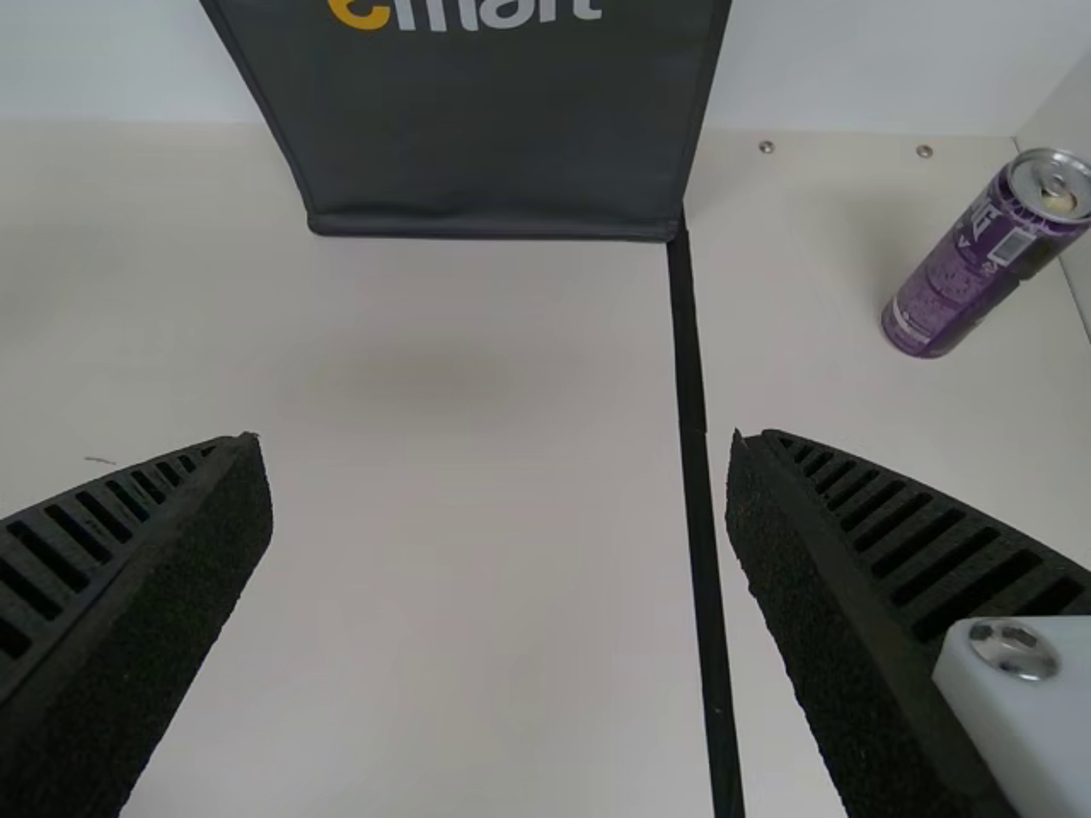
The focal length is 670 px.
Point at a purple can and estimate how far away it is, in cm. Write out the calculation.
Position in the image: (972, 275)
Opposite edges: (958, 220), (1020, 281)
Size in the image = √((1020 − 958)² + (281 − 220)²) = 87 px
True size ≈ 5.2 cm
Depth = focal length × true size / size in the image = 670 × 5.2 / 87 = 40.0 cm
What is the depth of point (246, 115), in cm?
57.3
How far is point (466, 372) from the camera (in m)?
0.485
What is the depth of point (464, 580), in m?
0.424
